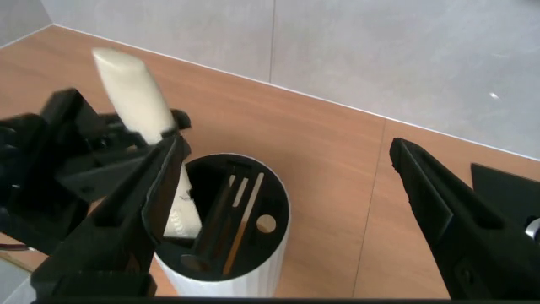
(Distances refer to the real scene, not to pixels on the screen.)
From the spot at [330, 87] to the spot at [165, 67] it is 49.1 cm.
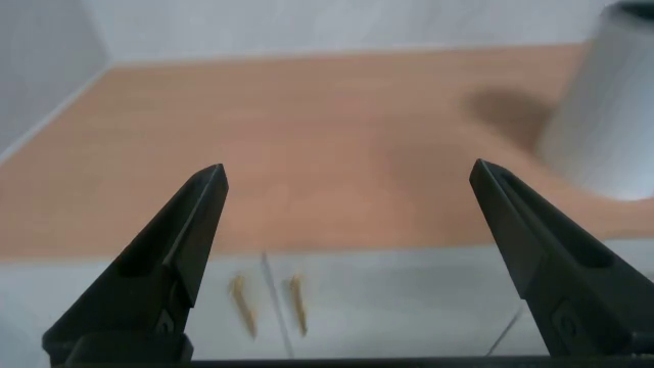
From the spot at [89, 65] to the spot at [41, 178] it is 40.0 cm.
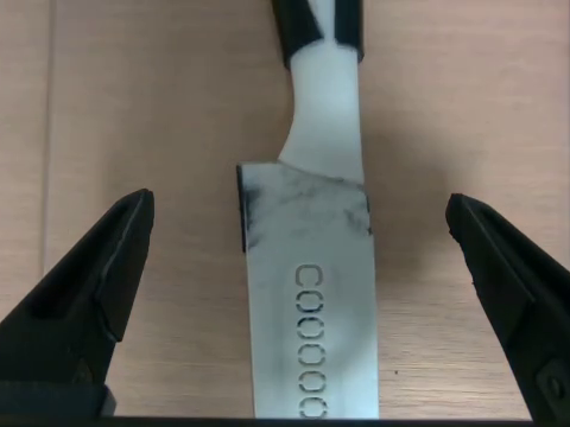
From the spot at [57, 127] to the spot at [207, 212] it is 7.3 cm.
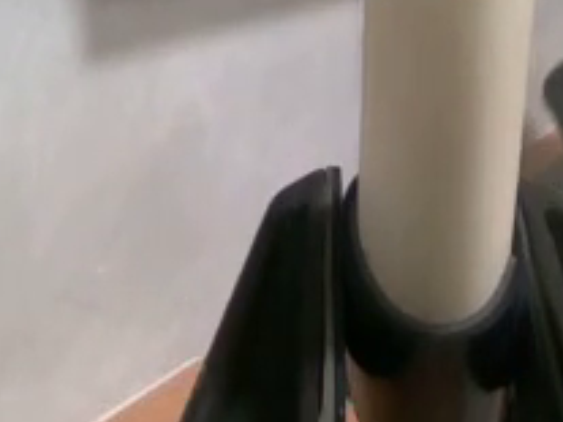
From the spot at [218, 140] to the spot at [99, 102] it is 13.2 cm.
